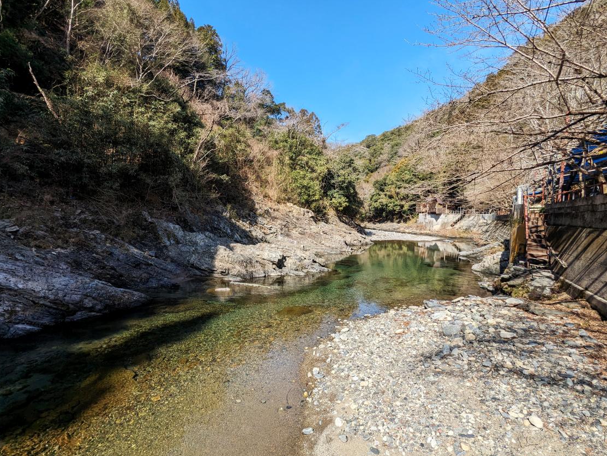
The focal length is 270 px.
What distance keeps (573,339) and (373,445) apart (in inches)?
198

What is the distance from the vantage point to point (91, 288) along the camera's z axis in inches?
320

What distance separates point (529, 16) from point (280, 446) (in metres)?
6.42

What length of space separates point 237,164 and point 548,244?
21450mm

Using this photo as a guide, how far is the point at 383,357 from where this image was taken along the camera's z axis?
5.47 m

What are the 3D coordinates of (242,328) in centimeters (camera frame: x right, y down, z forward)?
(-169, 285, 760)

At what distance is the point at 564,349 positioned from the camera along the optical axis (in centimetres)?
495

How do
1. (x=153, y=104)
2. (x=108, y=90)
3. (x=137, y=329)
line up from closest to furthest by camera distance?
(x=137, y=329) → (x=108, y=90) → (x=153, y=104)

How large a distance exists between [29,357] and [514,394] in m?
9.09

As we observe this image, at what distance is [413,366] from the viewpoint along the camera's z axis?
4990 mm

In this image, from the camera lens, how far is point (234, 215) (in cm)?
1939

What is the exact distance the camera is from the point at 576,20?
4101 mm

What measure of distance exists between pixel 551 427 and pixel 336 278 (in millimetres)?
10987

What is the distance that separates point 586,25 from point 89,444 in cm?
943

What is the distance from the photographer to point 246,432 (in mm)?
3828

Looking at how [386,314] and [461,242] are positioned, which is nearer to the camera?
[386,314]

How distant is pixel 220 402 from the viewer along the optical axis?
451cm

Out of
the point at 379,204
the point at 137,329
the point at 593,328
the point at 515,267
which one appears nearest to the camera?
the point at 593,328

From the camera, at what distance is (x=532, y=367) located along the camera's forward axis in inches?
177

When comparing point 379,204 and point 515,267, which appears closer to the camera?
point 515,267

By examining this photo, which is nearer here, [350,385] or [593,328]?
[350,385]

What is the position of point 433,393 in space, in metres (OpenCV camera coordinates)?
(2.06, 2.61, 4.13)

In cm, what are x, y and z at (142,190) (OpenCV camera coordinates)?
(-819, -187, 1403)
